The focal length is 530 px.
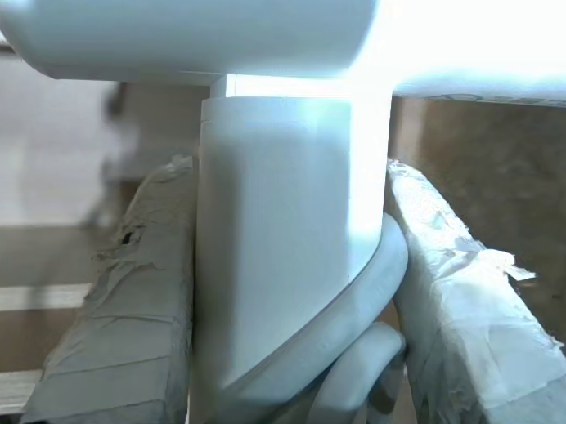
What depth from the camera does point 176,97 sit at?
1.495 feet

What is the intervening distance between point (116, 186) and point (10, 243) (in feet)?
0.331

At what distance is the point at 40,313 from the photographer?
13.50 inches

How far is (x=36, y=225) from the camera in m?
0.443

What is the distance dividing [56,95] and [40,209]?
0.099 metres

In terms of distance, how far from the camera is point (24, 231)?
1.407 ft

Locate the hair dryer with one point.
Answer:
[286, 221]

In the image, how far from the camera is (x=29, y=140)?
42.7cm

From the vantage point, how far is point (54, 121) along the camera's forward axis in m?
0.429

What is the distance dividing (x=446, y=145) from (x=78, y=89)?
1.134ft

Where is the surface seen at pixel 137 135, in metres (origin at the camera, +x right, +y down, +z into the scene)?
(-0.128, -0.067, 0.453)

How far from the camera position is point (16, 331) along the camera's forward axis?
0.319 meters

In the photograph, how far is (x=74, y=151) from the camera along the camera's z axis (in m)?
0.440

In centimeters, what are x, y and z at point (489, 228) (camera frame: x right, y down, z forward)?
(18.1, 1.4, 47.7)

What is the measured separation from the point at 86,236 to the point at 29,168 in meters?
0.076
